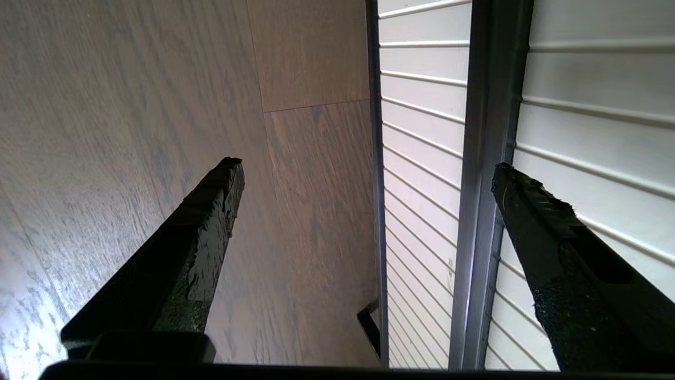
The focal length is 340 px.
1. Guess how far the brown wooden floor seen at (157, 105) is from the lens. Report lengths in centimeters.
34.6 centimeters
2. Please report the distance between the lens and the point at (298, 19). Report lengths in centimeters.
35.7 centimeters
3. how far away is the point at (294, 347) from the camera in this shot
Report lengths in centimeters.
52.9 centimeters
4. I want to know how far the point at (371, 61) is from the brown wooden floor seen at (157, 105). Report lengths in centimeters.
22.2 centimeters
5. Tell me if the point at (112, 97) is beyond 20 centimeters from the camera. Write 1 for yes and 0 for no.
1
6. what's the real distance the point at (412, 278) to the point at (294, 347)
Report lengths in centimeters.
31.2 centimeters
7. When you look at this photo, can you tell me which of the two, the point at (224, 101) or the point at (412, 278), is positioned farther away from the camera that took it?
the point at (224, 101)
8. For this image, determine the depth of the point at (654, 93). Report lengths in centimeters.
10.1 centimeters
